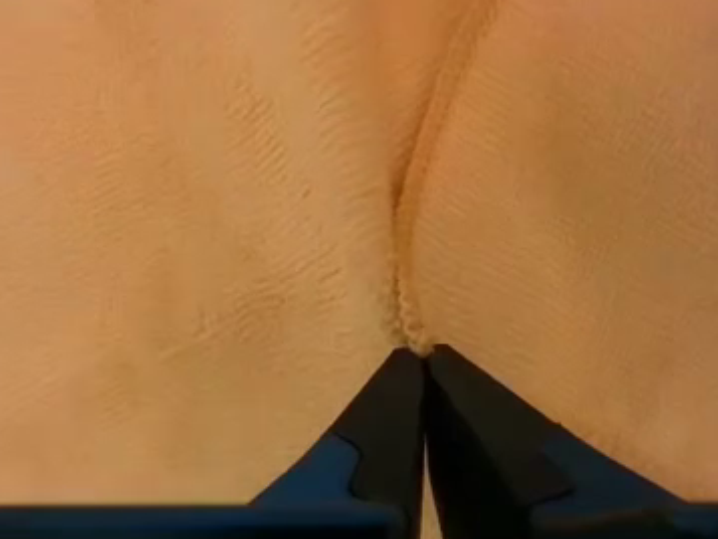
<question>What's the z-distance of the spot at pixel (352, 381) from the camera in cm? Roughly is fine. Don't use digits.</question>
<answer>thirteen centimetres</answer>
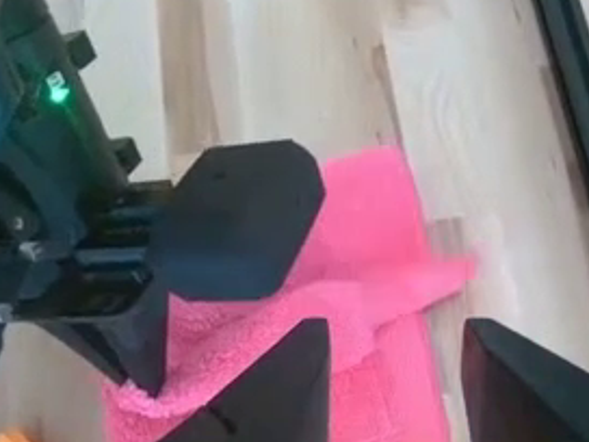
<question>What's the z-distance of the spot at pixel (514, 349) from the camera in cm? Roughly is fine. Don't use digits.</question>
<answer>nine centimetres</answer>
